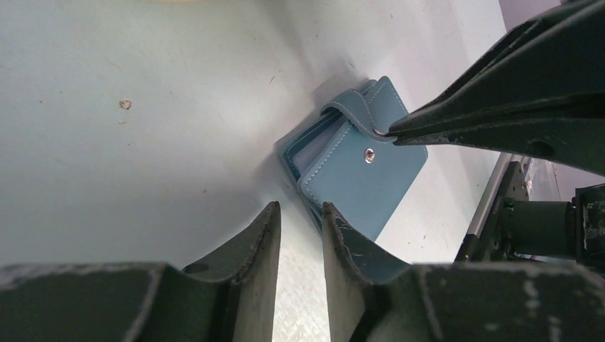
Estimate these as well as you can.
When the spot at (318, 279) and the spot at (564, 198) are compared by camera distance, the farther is the spot at (564, 198).
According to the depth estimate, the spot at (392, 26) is twenty-five centimetres from the camera.
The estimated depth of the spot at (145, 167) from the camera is twelve centimetres.
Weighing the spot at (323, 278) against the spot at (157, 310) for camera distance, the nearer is the spot at (157, 310).
